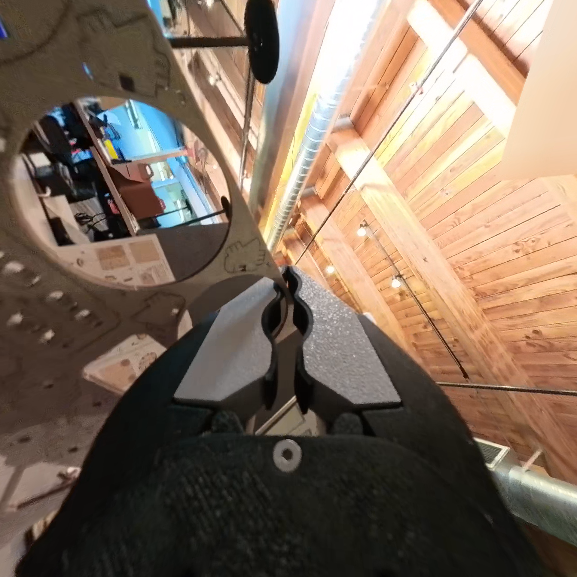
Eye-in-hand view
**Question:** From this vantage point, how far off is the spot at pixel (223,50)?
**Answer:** Around 457 cm.

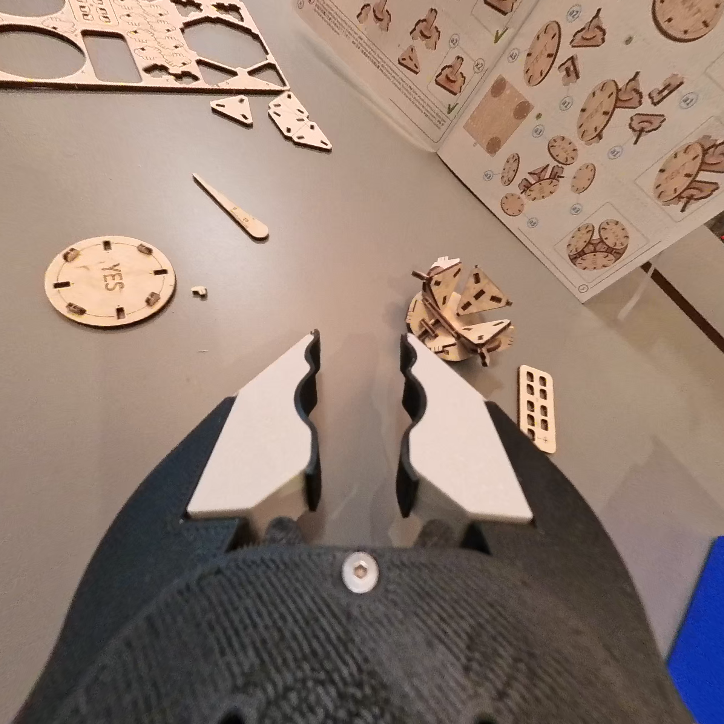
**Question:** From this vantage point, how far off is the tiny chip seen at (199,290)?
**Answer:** Around 16 cm.

